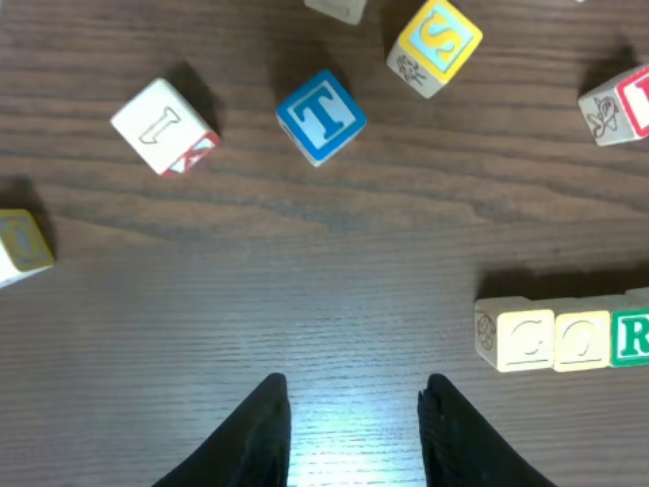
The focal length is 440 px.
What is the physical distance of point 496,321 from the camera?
0.688 feet

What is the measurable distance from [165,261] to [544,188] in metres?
0.206

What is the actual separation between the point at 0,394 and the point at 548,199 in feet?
0.999

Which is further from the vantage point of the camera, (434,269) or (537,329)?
(434,269)

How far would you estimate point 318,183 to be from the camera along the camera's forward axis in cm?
22.8

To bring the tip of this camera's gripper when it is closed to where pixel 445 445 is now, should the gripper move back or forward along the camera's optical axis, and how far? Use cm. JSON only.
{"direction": "back", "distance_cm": 2.4}

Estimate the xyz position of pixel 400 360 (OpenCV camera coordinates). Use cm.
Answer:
(4.2, 6.4, 24.0)

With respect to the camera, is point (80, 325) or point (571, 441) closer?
point (80, 325)

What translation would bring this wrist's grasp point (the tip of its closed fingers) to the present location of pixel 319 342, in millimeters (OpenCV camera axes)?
(-7, 19, 141)

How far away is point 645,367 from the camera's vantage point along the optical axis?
0.814 ft

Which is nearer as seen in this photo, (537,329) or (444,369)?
(537,329)

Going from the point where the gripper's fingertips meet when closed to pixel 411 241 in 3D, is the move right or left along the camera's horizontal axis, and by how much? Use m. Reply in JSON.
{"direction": "right", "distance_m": 0.042}

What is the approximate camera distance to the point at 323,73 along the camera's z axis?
0.637ft

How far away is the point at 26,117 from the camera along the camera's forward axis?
0.219 meters

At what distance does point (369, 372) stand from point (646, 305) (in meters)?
0.149

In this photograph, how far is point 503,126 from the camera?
0.756ft

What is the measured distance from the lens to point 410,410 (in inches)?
9.56

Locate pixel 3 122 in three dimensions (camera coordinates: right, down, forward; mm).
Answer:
(-153, -58, 219)

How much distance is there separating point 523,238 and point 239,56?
17.8 cm

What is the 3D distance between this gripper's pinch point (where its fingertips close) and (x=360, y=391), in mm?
154

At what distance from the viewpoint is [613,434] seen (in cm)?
25.1

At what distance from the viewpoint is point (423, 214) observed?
0.233 meters

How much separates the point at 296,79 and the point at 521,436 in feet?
0.772

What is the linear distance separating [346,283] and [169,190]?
102mm

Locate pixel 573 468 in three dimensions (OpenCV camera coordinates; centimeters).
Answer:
(15.0, 13.5, 25.2)
